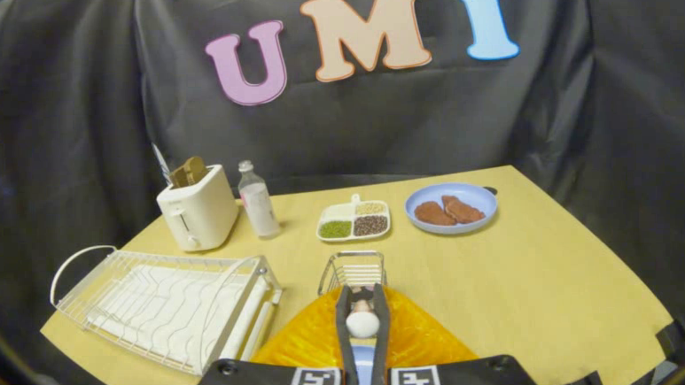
[request] What's the z-distance of the spot at pixel column 284, row 21 from the camera? A rough figure will do.
[reply] 79 centimetres
[request] What's the z-distance of the spot at pixel column 289, row 243 from the camera? A rough figure will do.
[reply] 62 centimetres
[request] What's the z-distance of the spot at pixel column 332, row 231 from the camera? A rough figure will do.
[reply] 61 centimetres
